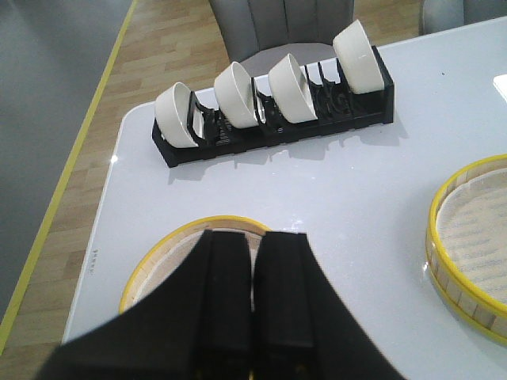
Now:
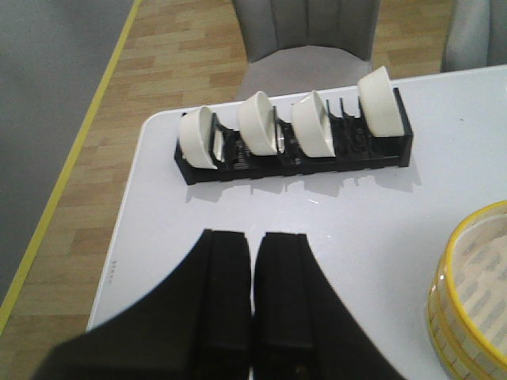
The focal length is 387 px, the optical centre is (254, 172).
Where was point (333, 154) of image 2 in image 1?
[316, 117]
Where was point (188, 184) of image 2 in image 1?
[170, 166]
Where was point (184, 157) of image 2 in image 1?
[163, 136]
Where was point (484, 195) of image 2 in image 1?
[475, 140]
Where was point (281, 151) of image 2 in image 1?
[263, 122]
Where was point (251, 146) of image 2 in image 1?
[232, 118]
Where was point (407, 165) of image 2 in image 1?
[392, 120]
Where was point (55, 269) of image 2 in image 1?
[49, 295]
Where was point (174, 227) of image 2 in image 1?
[157, 209]
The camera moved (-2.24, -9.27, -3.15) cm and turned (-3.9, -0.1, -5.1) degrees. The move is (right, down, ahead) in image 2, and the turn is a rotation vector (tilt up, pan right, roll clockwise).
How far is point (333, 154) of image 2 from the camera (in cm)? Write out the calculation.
In image 1: (316, 117)
Lens distortion: small
Without the rotation = (316, 117) rotated by (3.9, 0.1, 5.1) degrees = (323, 96)
Disparity in y = 96 - 154 = -58 px
Pixels from centre = 96 - 172 = -76 px
Depth = (focal length * move down - pixels from centre * move ahead) / disparity = (387 * (-9.27) - (-76) * (-3.15)) / (-58) = (-3587.49 - 239.4) / (-58) = -3826.89 / (-58) = 66.0 cm
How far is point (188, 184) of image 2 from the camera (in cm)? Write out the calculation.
In image 1: (170, 166)
Lens distortion: small
Without the rotation = (170, 166) rotated by (3.9, 0.1, 5.1) degrees = (172, 132)
Disparity in y = 132 - 184 = -52 px
Pixels from centre = 132 - 172 = -40 px
Depth = (focal length * move down - pixels from centre * move ahead) / disparity = (387 * (-9.27) - (-40) * (-3.15)) / (-52) = (-3587.49 - 126) / (-52) = -3713.49 / (-52) = 71.4 cm
